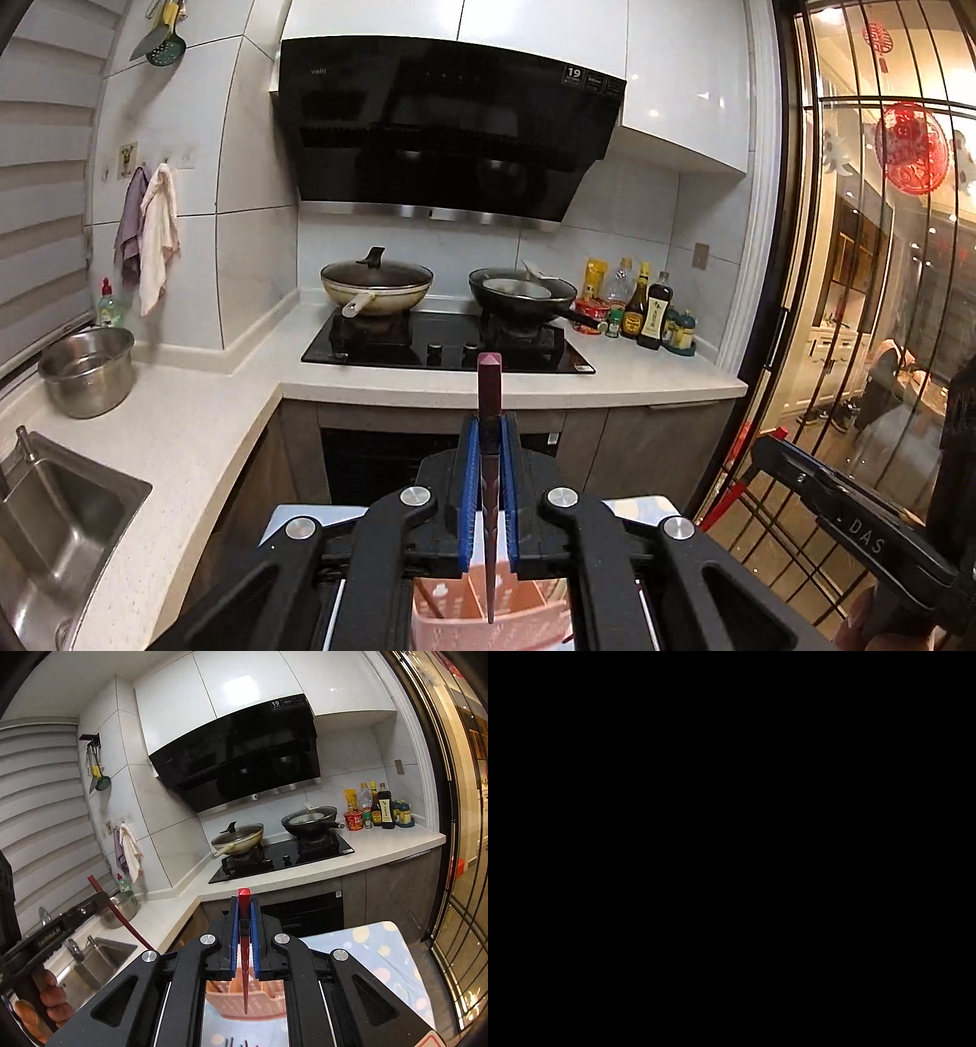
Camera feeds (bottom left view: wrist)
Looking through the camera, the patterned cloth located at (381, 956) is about 33.2 cm away.
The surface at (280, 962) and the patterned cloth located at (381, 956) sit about 46.9 cm from each other.
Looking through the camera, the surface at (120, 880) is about 96.7 cm away.
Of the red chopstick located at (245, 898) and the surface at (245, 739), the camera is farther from the surface at (245, 739).
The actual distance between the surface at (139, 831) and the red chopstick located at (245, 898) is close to 94.0 cm.
